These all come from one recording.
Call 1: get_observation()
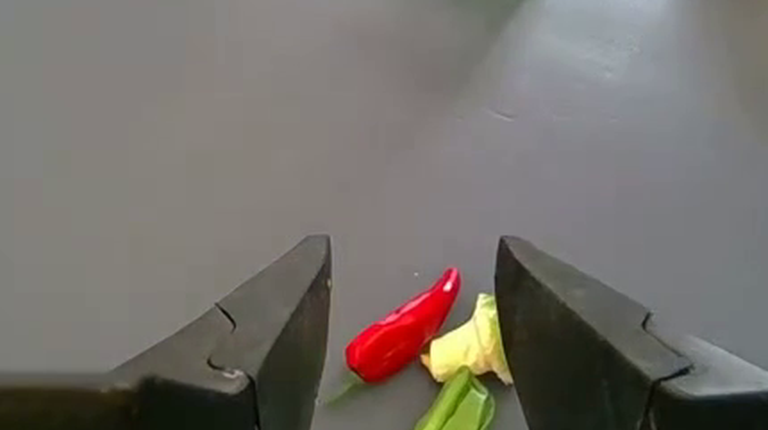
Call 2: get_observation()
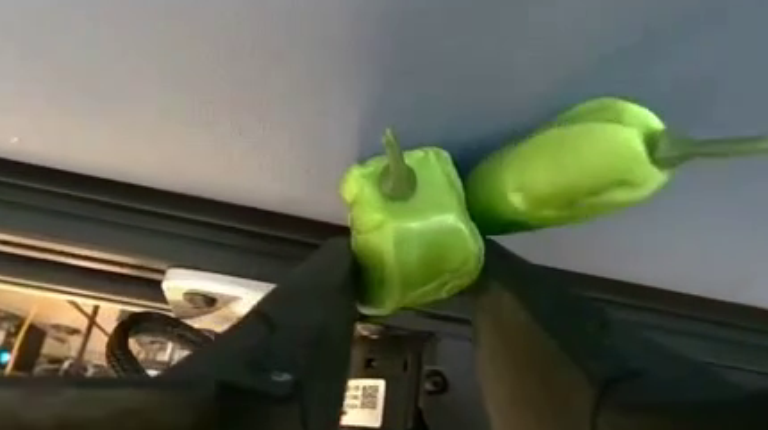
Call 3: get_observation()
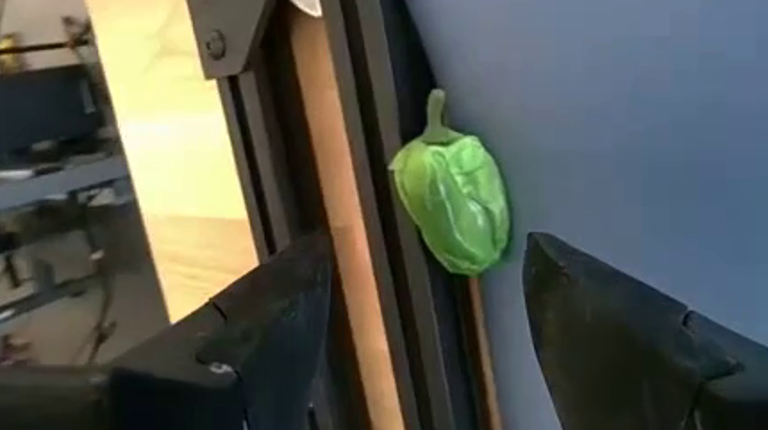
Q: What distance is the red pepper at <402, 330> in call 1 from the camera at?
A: Roughly 7.3 in.
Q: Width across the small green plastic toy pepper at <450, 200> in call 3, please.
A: Roughly 0.9 in.
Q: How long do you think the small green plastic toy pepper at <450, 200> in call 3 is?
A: Roughly 1.5 in.
